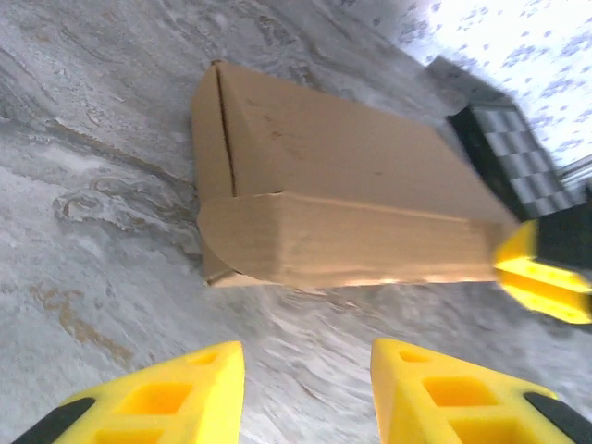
(1) Depth to the paper box near [341, 184], please.
Solution: 222 millimeters, roughly.
(2) Which one is farther, camera-wise: pixel [533, 278] or pixel [457, 134]?
Solution: pixel [457, 134]
(3) which is deeper pixel [206, 431] or pixel [301, 283]
Solution: Pixel [301, 283], I'd say.
(4) Estimate the distance between the camera and pixel [146, 389].
Solution: The camera is 70 millimeters from pixel [146, 389].
